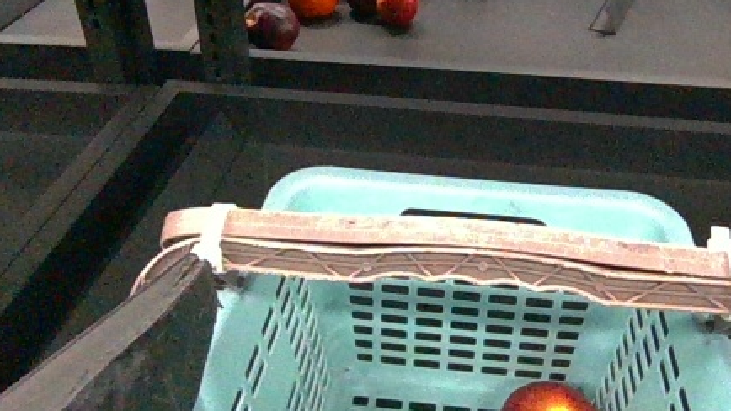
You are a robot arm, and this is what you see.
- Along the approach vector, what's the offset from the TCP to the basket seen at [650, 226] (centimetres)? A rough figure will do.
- About 28 centimetres.
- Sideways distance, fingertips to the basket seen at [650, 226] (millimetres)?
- 144 millimetres right, more or less.
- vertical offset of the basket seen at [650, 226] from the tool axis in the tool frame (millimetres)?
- It's 209 millimetres down.
